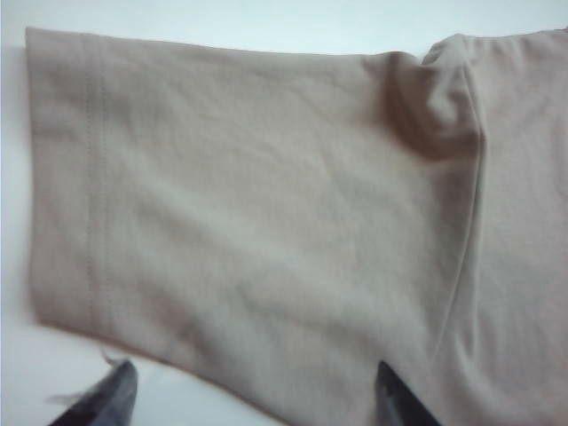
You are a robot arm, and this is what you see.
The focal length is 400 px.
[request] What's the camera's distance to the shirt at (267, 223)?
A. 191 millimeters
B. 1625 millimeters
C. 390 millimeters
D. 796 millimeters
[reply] A
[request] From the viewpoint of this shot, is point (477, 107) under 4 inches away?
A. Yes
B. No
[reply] B
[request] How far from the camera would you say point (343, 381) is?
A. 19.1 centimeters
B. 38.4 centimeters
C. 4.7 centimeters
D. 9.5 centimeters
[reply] A
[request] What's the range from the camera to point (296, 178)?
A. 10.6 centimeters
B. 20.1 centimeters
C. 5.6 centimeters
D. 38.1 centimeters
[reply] B
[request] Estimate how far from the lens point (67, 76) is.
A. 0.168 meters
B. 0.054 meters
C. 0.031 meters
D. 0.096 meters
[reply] A
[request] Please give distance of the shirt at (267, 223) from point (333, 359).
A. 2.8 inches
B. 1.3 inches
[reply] A
